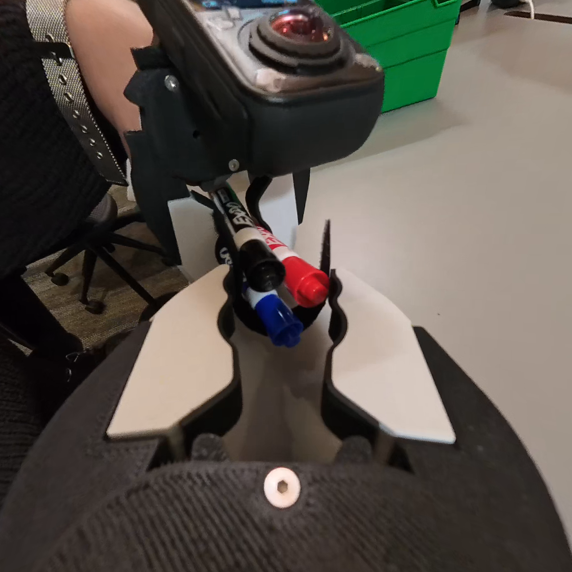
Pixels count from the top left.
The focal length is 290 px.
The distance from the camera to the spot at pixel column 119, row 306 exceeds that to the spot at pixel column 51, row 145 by 1119 millimetres.
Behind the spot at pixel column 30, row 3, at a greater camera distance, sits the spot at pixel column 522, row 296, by 42 millimetres.
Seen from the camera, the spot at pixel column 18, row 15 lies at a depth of 144 millimetres.
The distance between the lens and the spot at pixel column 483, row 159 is 275 millimetres.
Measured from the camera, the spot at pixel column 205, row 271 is 182 millimetres away.
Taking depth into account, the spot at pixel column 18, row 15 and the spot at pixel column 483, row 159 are 344 millimetres apart.
